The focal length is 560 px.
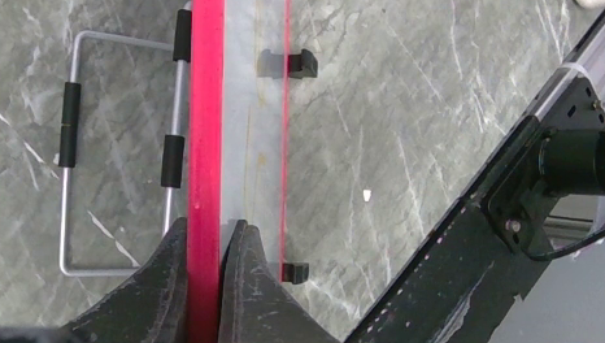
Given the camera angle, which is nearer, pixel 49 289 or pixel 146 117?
pixel 49 289

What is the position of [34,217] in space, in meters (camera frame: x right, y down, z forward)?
(-0.163, 0.028, 0.325)

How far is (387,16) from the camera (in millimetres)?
478

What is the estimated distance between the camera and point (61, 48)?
1.094 feet

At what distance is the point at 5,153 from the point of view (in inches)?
12.43

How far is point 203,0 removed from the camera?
0.10m

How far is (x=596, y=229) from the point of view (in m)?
0.62

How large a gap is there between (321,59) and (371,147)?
3.33 inches

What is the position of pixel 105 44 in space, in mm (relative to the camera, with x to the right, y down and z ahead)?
(-127, -82, 348)

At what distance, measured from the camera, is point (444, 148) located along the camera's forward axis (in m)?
0.52

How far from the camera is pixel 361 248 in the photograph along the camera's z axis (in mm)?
465

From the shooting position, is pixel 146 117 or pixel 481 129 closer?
pixel 146 117

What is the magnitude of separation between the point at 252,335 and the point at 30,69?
304 mm

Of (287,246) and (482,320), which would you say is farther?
(482,320)

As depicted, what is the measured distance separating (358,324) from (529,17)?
34.6cm

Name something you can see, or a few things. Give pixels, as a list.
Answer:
- wire stand (65, 179)

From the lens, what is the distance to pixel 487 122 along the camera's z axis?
1.793ft
